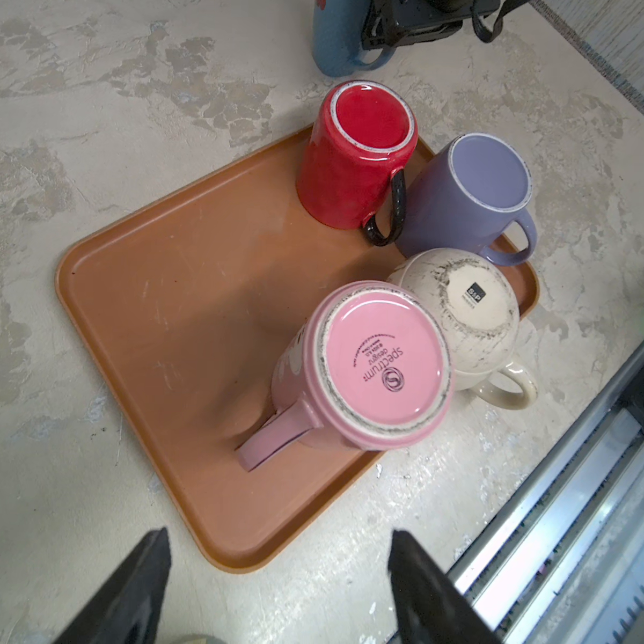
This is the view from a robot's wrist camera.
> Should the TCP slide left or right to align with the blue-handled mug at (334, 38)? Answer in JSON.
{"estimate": "right"}
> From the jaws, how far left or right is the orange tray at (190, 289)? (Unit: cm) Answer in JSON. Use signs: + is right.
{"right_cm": -7.2}
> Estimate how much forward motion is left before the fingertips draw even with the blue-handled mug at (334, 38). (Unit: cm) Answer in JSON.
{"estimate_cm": 39.6}
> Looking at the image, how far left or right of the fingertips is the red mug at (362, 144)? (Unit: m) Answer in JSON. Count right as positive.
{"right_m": 0.071}
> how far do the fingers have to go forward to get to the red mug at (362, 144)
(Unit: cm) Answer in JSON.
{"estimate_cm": 25.4}
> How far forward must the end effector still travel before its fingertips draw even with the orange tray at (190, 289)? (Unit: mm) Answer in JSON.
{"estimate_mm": 223}
